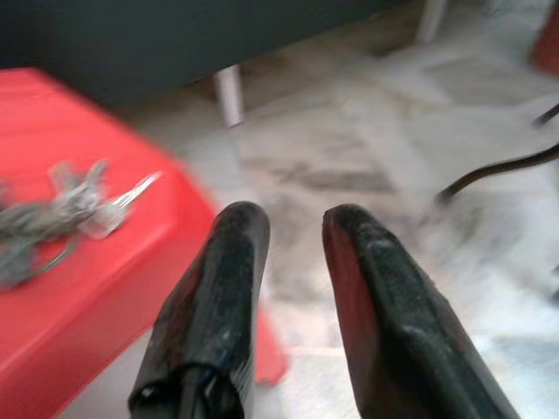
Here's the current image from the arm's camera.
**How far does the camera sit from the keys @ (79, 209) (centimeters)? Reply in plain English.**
Measured from the camera, the keys @ (79, 209) are 19.4 cm away.

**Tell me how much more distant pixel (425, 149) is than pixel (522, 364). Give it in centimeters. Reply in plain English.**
The difference in camera distance, pixel (425, 149) minus pixel (522, 364), is 28.6 cm.

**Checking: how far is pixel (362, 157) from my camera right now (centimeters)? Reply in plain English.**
The image puts pixel (362, 157) at a depth of 84.5 cm.

